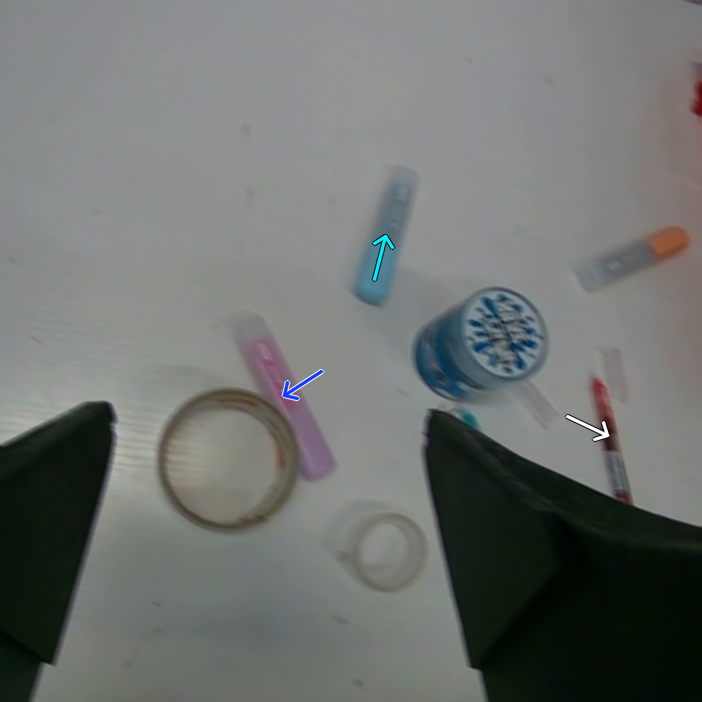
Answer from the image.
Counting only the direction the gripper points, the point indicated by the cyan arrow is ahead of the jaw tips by 26.3 centimetres.
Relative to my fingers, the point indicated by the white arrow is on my right.
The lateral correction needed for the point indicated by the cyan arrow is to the right.
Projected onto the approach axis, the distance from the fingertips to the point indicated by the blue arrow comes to 14.2 centimetres.
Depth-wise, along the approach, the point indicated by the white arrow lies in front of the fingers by 15.7 centimetres.
